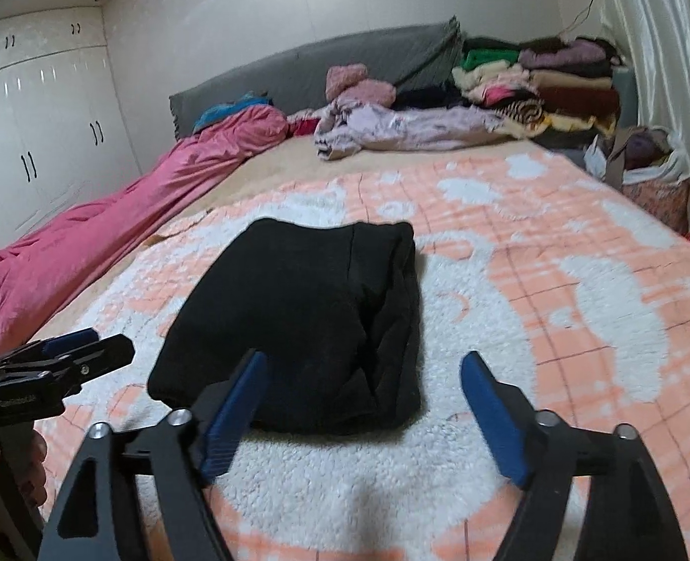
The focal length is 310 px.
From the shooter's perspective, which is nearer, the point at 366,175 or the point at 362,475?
the point at 362,475

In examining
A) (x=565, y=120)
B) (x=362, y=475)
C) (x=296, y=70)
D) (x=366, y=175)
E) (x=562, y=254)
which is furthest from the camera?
(x=296, y=70)

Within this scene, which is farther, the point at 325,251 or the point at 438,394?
the point at 325,251

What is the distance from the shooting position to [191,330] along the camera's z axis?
212mm

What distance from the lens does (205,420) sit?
0.227ft

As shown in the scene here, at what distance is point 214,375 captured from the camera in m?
0.189

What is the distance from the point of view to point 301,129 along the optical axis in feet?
5.352

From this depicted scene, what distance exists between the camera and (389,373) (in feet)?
0.583

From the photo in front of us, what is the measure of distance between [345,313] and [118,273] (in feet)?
2.165

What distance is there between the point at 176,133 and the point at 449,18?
86.39 inches

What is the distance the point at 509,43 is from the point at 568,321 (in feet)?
5.876

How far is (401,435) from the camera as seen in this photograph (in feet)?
0.556

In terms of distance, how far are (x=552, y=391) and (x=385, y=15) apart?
92.37 inches

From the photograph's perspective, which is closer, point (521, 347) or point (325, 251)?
point (521, 347)

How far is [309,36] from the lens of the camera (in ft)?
5.508

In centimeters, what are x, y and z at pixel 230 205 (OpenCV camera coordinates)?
(-29.3, -18.9, 73.4)

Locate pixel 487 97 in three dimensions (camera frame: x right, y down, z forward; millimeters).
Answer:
(709, -930, 1245)

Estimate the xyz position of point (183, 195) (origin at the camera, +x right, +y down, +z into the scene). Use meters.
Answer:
(-0.544, -0.280, 0.906)

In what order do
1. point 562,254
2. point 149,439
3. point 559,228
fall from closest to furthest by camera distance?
point 149,439 < point 562,254 < point 559,228

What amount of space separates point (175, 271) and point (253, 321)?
341mm

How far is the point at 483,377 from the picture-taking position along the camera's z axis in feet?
0.283

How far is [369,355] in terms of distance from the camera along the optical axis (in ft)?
0.609

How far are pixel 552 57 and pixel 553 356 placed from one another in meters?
1.780
